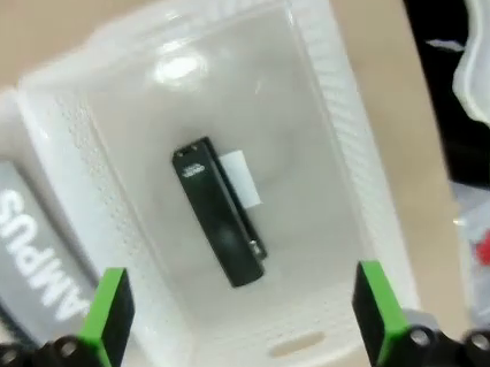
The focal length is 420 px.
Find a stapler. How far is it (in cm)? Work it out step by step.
Position in the image: (216, 209)
Opposite edges: (186, 145), (254, 280)
Span in pixels = √((254 - 186)² + (280 - 145)²) = 151 px
True span ≈ 12.1 cm
Distance from the camera = focal length × true span / span in pixels = 420 × 12.1 / 151 = 33.7 cm
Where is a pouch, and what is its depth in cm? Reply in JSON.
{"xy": [20, 239], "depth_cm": 31.5}
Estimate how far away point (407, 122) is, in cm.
33.7
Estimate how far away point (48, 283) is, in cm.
32.7
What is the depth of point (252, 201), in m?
0.35
